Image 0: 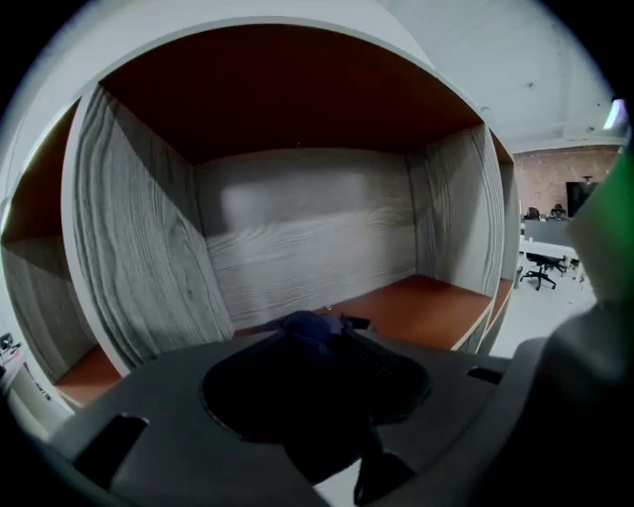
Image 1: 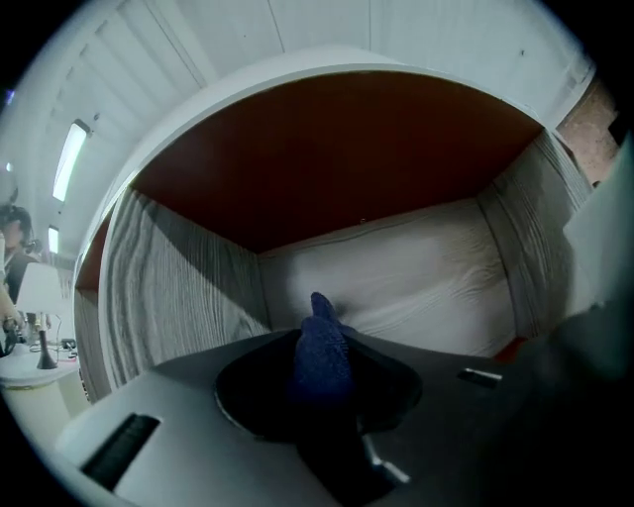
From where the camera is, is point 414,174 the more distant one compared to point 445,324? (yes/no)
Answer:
No.
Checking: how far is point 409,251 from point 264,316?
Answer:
Approximately 163 millimetres.
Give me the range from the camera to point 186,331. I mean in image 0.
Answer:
Approximately 77 millimetres.
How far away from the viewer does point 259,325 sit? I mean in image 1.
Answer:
Approximately 123 millimetres.
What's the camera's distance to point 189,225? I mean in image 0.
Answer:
Approximately 113 millimetres.
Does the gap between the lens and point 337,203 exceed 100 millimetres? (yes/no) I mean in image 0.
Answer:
Yes.
